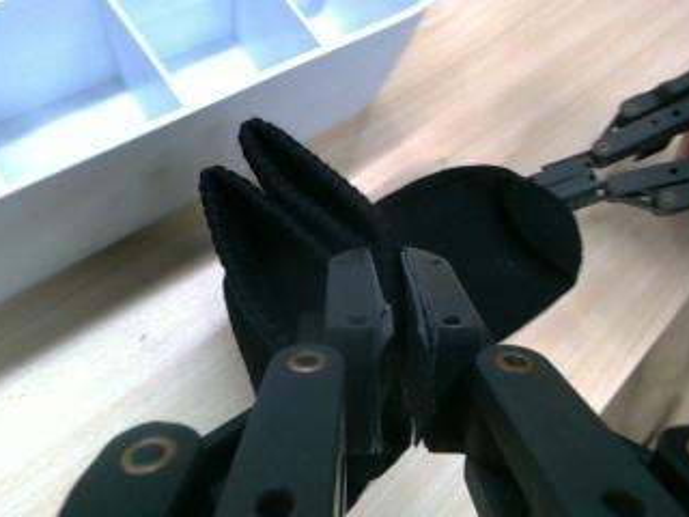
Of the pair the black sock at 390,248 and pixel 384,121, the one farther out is pixel 384,121.
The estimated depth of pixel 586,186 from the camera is 0.210 meters.
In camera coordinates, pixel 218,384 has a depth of 0.188 meters.
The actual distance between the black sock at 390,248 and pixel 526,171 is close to 0.194 meters.
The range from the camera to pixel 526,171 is 0.268 meters.
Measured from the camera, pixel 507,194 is 0.220 meters away.
